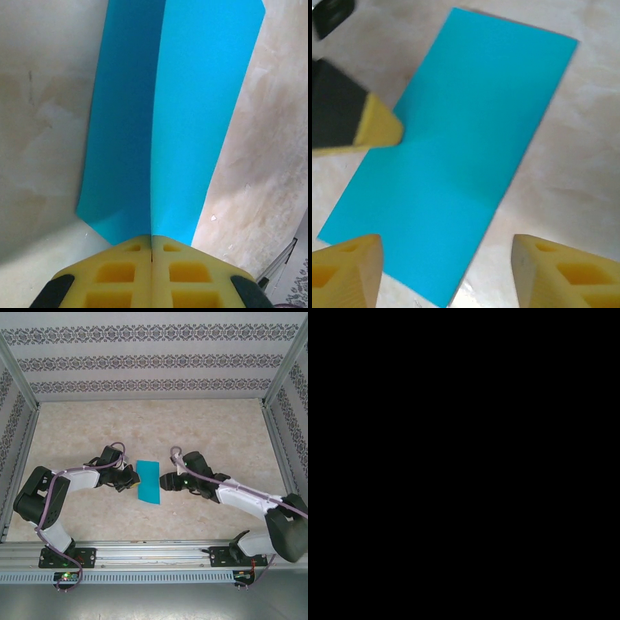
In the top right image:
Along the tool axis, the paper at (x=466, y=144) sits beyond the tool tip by 10 cm.
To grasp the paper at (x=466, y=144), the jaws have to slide right.
